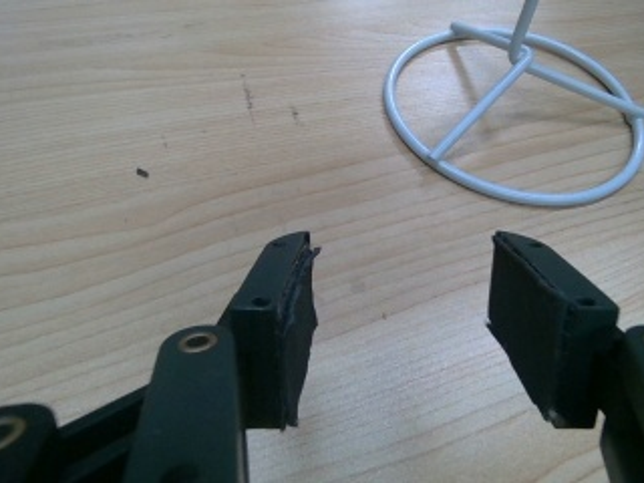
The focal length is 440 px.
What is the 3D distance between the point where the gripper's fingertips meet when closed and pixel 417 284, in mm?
59

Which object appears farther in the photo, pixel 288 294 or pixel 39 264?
pixel 39 264

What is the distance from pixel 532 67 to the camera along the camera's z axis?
8.09 inches

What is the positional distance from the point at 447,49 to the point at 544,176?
0.105 metres

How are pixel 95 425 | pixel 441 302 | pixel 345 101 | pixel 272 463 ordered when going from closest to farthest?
1. pixel 95 425
2. pixel 272 463
3. pixel 441 302
4. pixel 345 101

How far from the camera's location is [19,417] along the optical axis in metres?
0.056

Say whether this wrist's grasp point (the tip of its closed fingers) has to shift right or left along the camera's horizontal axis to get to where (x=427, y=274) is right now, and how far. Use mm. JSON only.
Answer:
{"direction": "right", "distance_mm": 23}

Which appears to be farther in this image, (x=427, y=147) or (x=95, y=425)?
(x=427, y=147)

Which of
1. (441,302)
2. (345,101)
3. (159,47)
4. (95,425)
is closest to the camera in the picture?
(95,425)

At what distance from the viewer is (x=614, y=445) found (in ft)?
0.215

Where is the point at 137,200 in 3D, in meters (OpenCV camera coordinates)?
(-0.077, -0.017, 0.191)

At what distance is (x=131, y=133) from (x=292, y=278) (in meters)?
0.164

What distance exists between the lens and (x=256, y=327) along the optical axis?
0.239ft

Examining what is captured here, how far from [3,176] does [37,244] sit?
0.145 ft

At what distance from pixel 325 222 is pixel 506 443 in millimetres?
105

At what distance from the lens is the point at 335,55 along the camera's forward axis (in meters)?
0.250

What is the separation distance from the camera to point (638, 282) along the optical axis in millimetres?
166

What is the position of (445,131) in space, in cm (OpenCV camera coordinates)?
(6.2, -5.5, 21.5)

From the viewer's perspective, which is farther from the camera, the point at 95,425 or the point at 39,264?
the point at 39,264

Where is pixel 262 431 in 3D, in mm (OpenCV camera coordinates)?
(-18, 60, 139)

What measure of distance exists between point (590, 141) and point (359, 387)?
0.565ft

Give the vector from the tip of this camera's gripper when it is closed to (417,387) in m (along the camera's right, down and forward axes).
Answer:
(0.014, 0.042, 0.033)

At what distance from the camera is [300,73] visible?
0.787ft

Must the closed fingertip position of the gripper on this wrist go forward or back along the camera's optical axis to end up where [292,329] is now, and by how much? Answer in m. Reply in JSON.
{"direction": "back", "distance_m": 0.033}

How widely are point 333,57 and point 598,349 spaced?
220mm

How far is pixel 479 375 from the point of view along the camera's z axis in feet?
0.482

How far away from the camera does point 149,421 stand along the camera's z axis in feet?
0.178
